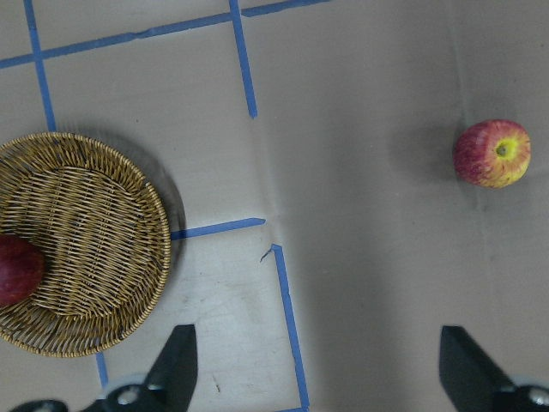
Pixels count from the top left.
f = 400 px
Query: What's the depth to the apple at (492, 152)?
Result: 0.398 m
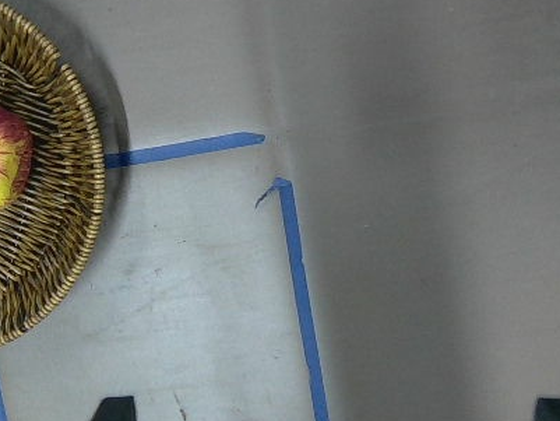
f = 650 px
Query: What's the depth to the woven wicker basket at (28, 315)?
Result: 0.438 m
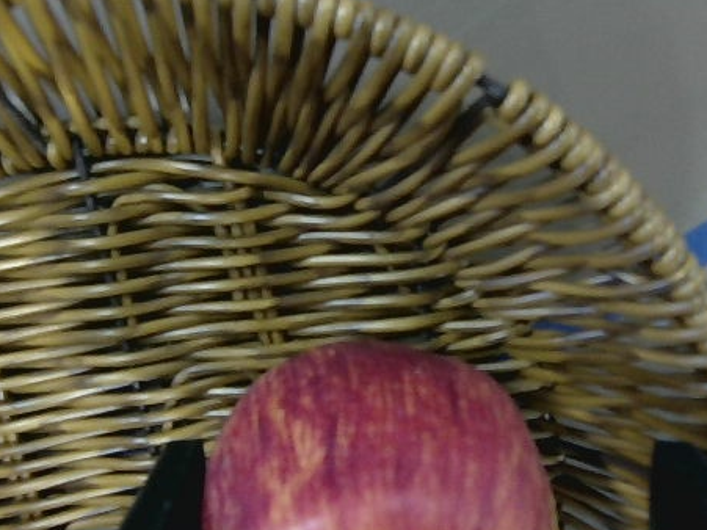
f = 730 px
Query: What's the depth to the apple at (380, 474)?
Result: 0.115 m
